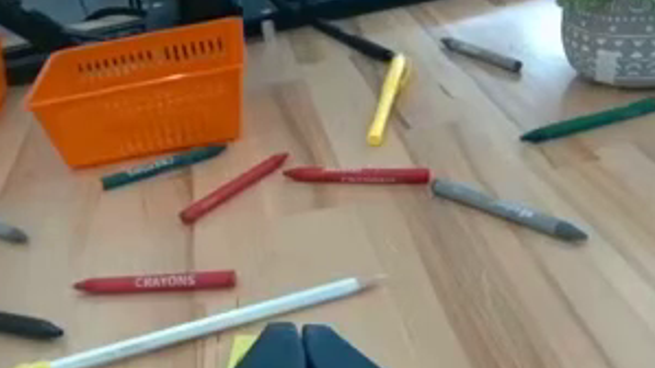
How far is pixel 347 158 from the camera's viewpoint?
454 mm

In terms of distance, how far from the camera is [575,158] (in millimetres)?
421

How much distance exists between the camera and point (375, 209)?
1.308 feet

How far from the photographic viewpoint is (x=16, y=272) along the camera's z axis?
15.11 inches

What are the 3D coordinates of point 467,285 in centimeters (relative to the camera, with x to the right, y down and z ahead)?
(6.3, 4.7, 33.4)

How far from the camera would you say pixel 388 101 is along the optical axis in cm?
50.4

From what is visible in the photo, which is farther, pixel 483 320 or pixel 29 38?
pixel 29 38

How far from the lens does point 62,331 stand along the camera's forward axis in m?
0.33

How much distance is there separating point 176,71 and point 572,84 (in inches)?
11.39

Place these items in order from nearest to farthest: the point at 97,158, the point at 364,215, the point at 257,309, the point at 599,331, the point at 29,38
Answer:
1. the point at 599,331
2. the point at 257,309
3. the point at 364,215
4. the point at 97,158
5. the point at 29,38

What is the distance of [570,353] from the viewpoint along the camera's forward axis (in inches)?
11.45

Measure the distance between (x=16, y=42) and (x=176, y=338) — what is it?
49.8 cm

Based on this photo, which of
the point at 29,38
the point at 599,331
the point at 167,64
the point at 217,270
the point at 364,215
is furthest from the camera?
the point at 29,38

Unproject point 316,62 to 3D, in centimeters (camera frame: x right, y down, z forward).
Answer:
(-1.2, -10.1, 60.8)

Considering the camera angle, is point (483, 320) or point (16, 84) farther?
point (16, 84)

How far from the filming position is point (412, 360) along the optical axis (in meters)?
0.29

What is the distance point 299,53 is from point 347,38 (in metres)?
0.04

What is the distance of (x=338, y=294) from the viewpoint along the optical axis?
33.5 centimetres

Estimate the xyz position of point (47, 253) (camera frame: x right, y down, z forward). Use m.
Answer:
(-0.165, 0.040, 0.399)

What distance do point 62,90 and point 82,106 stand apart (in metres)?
0.08

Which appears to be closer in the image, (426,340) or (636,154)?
(426,340)

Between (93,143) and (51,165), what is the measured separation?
5.2 centimetres

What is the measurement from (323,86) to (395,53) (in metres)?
0.07
